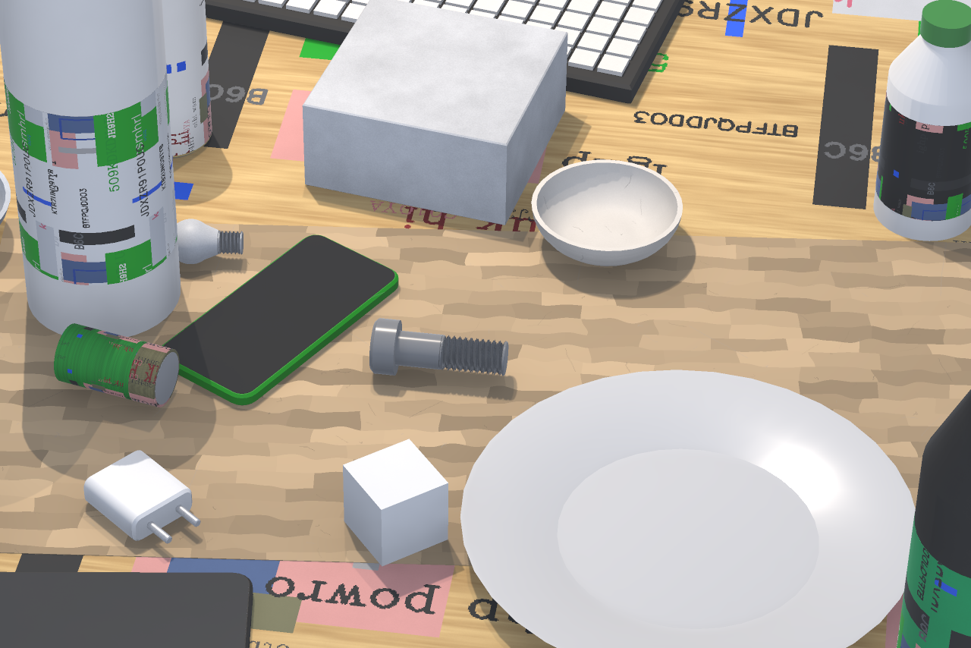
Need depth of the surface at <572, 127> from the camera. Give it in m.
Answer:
1.91
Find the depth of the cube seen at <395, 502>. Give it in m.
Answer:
1.58
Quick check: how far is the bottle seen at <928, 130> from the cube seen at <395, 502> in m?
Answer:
0.41
